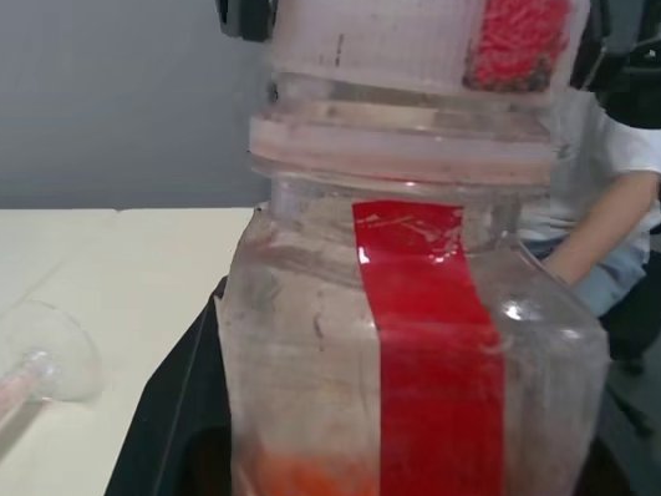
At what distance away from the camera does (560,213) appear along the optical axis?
36.13 inches

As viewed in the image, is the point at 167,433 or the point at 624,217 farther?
the point at 624,217

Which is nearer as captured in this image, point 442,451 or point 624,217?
point 442,451

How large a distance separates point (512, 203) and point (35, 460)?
0.965 ft

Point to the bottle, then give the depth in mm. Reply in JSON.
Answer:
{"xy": [412, 345], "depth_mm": 59}

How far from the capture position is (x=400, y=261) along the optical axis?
0.212 ft

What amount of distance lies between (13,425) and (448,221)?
0.32 m

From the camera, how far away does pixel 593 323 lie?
64 millimetres

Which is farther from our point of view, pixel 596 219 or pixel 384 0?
pixel 596 219

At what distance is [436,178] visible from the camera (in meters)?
0.06

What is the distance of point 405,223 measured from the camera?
0.210ft

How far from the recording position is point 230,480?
6.4cm

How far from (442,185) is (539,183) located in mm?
13

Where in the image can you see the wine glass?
[19,368]

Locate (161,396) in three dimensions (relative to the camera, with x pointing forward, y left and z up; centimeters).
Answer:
(6.6, 2.3, -2.0)

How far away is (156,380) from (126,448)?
0.035ft

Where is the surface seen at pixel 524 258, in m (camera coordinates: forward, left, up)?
(0.071, -0.028, -0.001)

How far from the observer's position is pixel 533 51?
0.06 m

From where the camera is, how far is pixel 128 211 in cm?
60.9
